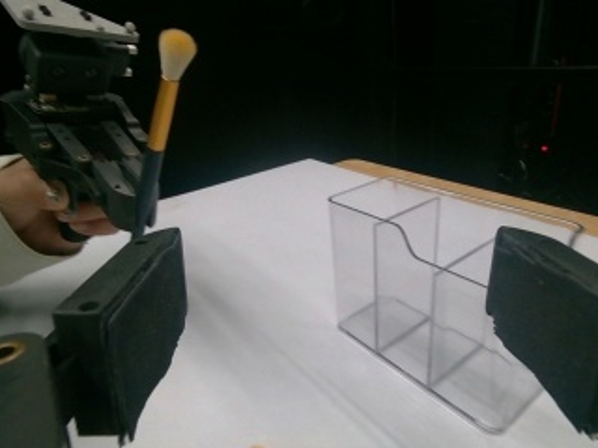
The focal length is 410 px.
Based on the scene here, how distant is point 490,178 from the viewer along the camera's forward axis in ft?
5.20

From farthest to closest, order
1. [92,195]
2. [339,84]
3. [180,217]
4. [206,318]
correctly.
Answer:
[339,84] → [180,217] → [206,318] → [92,195]

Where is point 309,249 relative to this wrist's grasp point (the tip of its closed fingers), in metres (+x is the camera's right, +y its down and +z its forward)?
(0.002, 0.020, 0.310)

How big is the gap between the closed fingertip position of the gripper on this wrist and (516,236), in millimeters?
45

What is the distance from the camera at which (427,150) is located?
5.354 ft

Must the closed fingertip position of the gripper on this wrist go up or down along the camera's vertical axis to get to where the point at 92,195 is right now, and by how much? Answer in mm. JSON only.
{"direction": "up", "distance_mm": 22}

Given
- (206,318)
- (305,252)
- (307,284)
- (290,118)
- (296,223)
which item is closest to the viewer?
(206,318)

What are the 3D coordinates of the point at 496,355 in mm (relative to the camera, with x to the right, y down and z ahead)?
(94, 63, 191)

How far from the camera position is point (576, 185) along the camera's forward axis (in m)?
1.79

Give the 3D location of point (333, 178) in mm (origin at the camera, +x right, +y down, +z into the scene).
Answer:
(53, -70, 625)

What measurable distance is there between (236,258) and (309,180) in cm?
24.9

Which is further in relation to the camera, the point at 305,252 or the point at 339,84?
the point at 339,84

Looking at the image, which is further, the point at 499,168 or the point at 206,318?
the point at 499,168

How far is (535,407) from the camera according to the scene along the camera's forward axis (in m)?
0.22

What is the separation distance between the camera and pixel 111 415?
0.06m

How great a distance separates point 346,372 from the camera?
26.2 cm

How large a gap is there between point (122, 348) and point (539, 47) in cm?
206.5

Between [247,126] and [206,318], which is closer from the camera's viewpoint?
[206,318]

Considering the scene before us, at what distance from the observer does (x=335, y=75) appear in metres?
1.37

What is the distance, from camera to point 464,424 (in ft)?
0.72

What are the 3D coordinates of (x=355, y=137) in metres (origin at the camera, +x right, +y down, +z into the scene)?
(0.213, -0.323, 1.512)

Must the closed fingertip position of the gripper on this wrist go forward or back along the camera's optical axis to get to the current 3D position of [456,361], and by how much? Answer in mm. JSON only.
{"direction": "forward", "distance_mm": 101}

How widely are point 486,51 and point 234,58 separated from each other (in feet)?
3.06

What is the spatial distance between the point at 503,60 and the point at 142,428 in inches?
63.36

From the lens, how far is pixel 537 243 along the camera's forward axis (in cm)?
8.9

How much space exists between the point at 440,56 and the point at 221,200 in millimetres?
1281

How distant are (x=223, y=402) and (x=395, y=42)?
4.870ft
